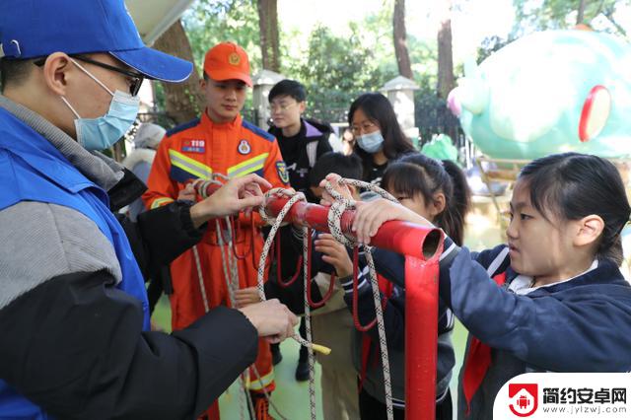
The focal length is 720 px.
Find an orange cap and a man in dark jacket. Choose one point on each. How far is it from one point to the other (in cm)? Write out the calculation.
Orange cap: at (228, 63), depth ≈ 304.8 cm
Man in dark jacket: at (300, 165), depth ≈ 374.0 cm
Gap in the image plane ≈ 48.5 cm
Depth gap = 374.0 − 304.8 = 69.2 cm
Total distance = √(gap in the image plane² + depth gap²) = √(48.5² + 69.2²) = 84.5 cm
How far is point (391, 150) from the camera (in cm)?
321.4
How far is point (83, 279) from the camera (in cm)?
158.7
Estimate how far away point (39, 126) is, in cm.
172.8
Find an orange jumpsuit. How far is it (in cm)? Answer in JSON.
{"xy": [201, 163], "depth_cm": 301.0}
